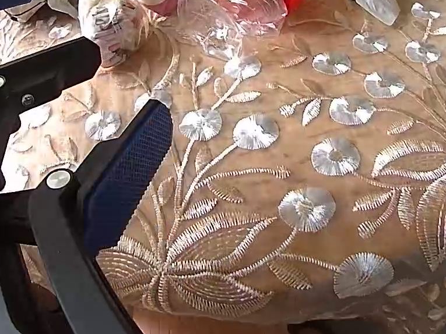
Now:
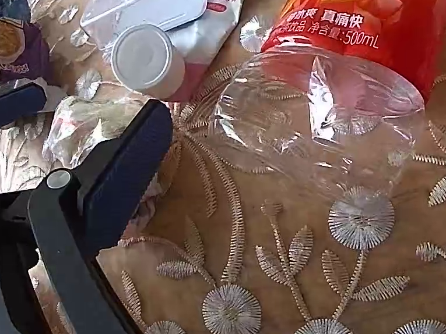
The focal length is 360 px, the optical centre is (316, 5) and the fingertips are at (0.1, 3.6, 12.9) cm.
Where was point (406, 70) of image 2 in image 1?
out of view
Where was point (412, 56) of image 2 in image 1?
out of view
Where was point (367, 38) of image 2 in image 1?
out of view
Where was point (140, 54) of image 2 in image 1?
out of view
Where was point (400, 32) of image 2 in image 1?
out of view
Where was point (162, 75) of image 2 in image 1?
out of view
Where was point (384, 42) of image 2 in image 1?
out of view
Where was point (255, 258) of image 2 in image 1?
[178, 79]
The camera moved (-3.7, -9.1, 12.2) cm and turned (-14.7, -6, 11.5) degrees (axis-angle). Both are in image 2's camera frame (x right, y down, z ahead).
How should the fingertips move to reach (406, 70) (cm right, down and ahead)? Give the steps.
In image 1: out of view, so can't triangulate
Estimated depth ≈ 11.5 cm
Right of the camera ≈ 3.0 cm
Down from the camera ≈ 2.2 cm
From the fingertips = (right, down, depth) - fingertips = (3.0, 2.2, 11.5) - (0.1, 3.6, 12.9) = (2.9, -1.4, -1.4) cm
If I closed now, would that point be between the fingertips? maybe
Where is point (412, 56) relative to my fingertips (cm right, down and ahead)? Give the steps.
In image 1: out of view, so can't triangulate
Estimated depth ≈ 11.9 cm
Right of the camera ≈ 3.3 cm
Down from the camera ≈ 1.8 cm
From the fingertips = (right, down, depth) - fingertips = (3.3, 1.8, 11.9) - (0.1, 3.6, 12.9) = (3.2, -1.8, -1.0) cm
If I closed now, would that point be between the fingertips? no
